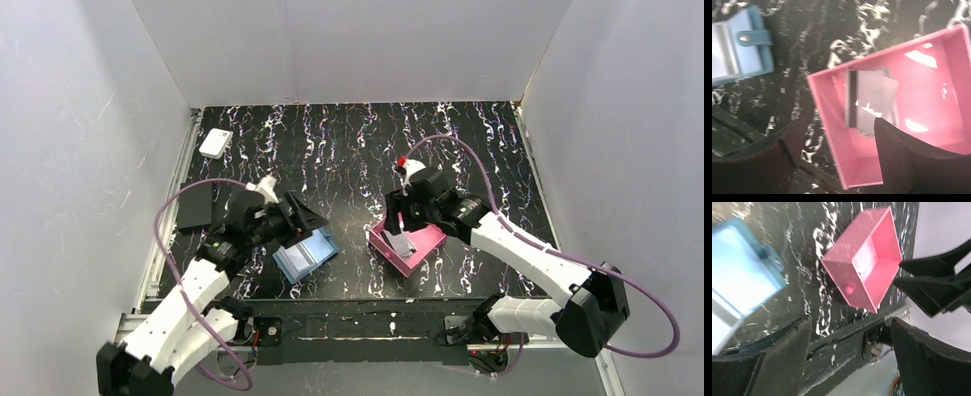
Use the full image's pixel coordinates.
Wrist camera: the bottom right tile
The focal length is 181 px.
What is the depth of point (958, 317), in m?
0.710
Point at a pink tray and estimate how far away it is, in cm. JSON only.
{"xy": [863, 262], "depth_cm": 44.5}
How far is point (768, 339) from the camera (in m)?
0.091
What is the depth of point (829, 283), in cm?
36.8
